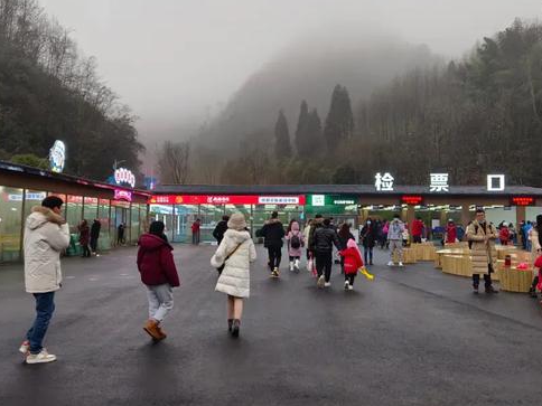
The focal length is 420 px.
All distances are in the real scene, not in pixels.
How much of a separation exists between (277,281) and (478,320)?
5.60 m

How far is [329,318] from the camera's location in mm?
7266

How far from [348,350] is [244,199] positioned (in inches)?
1111

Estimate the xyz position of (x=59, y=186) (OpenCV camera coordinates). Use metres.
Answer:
(-9.95, -0.79, 19.28)

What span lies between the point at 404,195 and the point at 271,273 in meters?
23.5

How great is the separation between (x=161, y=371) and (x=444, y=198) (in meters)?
34.0

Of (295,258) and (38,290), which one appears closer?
(38,290)

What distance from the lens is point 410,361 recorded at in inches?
197

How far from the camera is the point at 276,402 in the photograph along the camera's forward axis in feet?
12.3

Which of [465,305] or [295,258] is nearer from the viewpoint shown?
[465,305]

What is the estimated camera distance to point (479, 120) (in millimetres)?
58816

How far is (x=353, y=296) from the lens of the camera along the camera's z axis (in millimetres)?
9493

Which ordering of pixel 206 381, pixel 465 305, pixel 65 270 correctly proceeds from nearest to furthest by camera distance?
1. pixel 206 381
2. pixel 465 305
3. pixel 65 270

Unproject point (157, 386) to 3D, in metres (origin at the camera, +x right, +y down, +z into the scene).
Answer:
(-1.11, 1.79, 4.03)

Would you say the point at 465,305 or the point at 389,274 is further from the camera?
the point at 389,274

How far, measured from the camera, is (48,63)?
5255 centimetres

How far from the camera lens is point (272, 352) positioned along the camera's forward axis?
5224mm

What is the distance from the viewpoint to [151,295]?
5.81 meters

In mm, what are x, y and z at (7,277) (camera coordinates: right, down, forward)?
(-7798, 2221, 12002)

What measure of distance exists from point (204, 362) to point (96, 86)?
60.3 metres

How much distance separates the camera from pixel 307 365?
4.78 meters

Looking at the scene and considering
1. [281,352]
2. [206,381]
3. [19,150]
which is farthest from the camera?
[19,150]

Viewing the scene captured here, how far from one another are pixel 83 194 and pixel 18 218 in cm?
533
